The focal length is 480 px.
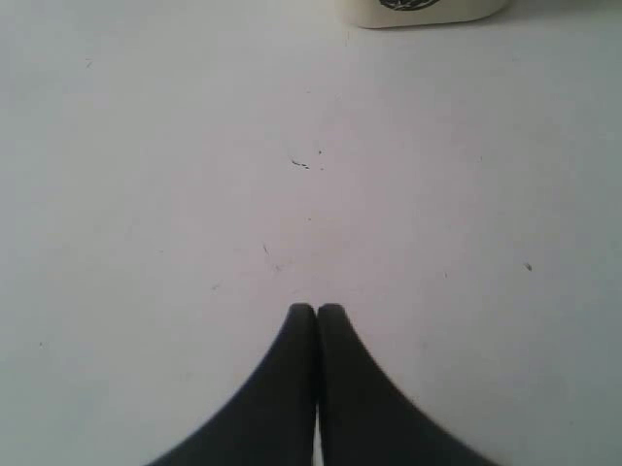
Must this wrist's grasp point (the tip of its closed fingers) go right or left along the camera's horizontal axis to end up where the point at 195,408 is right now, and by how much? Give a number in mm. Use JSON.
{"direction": "left", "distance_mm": 52}

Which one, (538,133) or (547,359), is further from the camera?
(538,133)

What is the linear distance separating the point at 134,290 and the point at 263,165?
0.366 ft

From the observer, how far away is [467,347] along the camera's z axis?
21.6 cm

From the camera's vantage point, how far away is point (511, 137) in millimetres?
301

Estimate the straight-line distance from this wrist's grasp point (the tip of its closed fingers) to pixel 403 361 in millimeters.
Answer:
110

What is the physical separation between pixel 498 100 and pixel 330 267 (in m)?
0.172

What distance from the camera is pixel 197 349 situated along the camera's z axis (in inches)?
9.19

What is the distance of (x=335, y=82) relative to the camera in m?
0.366

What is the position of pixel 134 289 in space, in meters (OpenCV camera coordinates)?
(-0.095, 0.043, 0.263)

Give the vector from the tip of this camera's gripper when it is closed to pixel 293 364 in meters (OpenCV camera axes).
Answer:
(-0.005, -0.004, -0.033)

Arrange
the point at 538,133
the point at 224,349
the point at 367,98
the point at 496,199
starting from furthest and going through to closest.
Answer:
the point at 367,98 → the point at 538,133 → the point at 496,199 → the point at 224,349

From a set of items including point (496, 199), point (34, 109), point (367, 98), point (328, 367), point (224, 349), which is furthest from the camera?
point (34, 109)

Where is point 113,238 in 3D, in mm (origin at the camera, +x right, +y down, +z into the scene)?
(-118, 16, 290)

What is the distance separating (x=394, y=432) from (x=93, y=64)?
45.1 cm

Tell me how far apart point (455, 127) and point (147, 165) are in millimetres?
209

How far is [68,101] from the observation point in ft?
1.303

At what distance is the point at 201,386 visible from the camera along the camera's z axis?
0.221 m

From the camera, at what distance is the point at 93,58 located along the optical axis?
44.0 cm

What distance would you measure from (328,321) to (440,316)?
0.139m

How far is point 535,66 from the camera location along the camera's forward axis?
0.344 m

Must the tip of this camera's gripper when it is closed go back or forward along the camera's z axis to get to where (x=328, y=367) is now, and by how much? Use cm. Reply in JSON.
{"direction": "back", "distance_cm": 3.3}

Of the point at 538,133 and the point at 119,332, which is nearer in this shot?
the point at 119,332

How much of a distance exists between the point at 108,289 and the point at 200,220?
63mm

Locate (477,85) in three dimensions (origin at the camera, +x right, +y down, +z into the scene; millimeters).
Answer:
(119, -89, 339)

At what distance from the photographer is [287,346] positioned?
0.093 meters

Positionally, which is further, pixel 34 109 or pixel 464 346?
pixel 34 109
